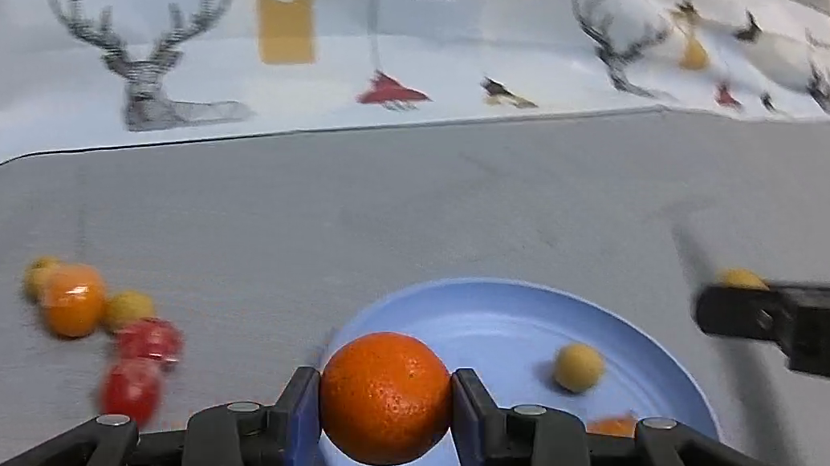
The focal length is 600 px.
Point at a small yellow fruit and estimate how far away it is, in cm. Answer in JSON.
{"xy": [578, 366], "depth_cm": 29.9}
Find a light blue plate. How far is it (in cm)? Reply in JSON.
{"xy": [502, 330], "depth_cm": 33.6}
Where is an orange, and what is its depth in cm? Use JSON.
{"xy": [387, 388], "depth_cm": 13.8}
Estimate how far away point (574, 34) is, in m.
0.740
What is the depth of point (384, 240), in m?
0.412
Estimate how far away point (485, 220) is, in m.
0.447
